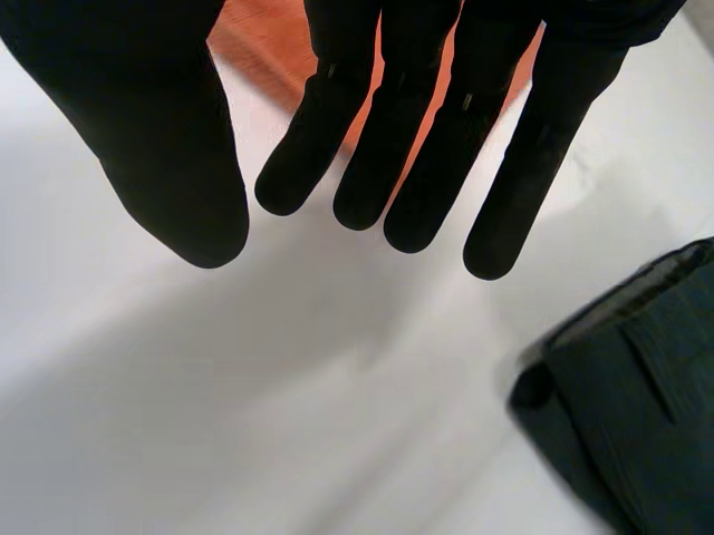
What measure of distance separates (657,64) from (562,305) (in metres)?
0.366

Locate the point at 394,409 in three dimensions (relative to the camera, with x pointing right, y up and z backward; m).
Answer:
(0.021, -0.076, -0.228)

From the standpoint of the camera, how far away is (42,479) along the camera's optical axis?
0.547 ft

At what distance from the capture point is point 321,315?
0.228 meters

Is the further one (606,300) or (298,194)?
(606,300)

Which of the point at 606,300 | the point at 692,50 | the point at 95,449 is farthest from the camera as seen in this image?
the point at 692,50

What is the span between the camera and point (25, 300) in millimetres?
180

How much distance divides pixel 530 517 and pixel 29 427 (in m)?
0.247

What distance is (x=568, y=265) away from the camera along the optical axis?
0.314m

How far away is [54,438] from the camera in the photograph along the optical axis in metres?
0.171

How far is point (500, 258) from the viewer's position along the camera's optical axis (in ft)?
0.430

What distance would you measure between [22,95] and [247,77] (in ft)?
0.358

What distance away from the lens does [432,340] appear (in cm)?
25.0

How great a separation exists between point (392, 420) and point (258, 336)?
8.1 centimetres

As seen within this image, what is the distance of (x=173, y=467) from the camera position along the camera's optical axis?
0.602 ft

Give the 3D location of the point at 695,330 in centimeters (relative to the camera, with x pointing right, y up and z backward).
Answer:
(19.1, -3.7, -24.2)

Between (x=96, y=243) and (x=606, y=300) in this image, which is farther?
(x=606, y=300)

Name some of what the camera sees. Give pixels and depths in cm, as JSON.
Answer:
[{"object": "towel", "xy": [251, 45], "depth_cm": 24.8}, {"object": "dark folded garment", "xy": [636, 412], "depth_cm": 22.4}]
